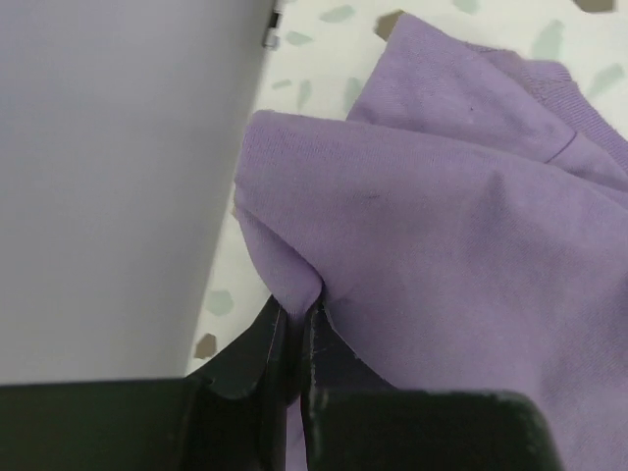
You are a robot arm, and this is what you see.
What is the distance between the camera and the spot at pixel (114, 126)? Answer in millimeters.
156
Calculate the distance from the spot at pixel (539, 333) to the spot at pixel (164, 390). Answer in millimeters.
150
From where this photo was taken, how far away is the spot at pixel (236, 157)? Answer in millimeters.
208
